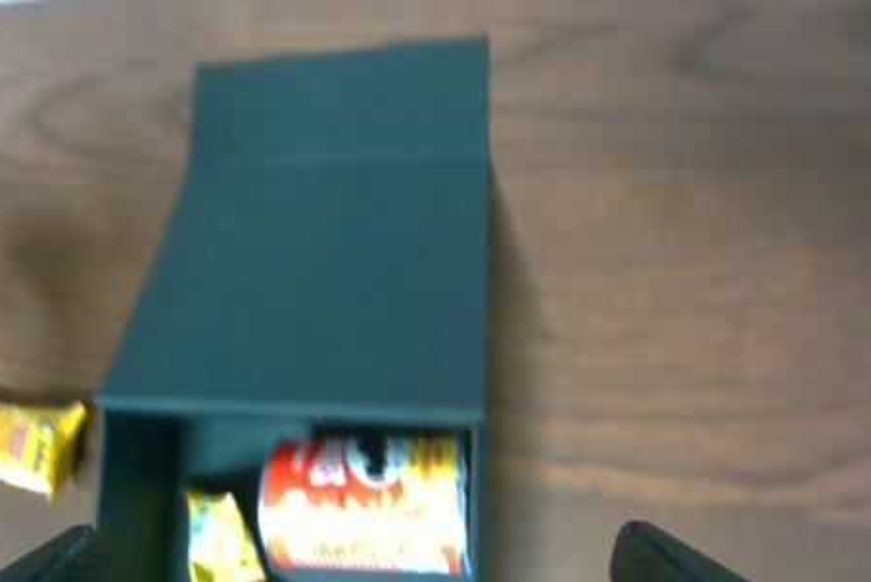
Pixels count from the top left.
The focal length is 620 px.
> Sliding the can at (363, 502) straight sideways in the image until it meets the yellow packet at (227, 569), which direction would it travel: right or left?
Left
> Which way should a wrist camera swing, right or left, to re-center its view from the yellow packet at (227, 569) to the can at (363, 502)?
Right
